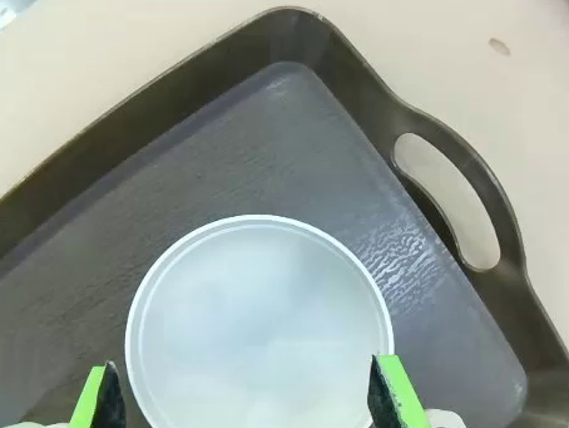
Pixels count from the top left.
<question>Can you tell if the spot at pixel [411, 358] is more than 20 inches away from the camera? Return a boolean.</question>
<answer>False</answer>
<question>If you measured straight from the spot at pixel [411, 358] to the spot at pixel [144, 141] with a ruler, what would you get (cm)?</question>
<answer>About 19.4 centimetres apart.</answer>
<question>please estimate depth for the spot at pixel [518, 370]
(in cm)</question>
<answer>Close to 22.2 centimetres.</answer>
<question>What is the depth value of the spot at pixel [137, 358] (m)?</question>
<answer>I'd estimate 0.184 metres.</answer>
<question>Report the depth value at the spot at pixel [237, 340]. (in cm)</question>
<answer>Somewhere near 22.3 centimetres.</answer>
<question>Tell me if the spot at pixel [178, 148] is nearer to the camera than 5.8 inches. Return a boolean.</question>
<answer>False</answer>
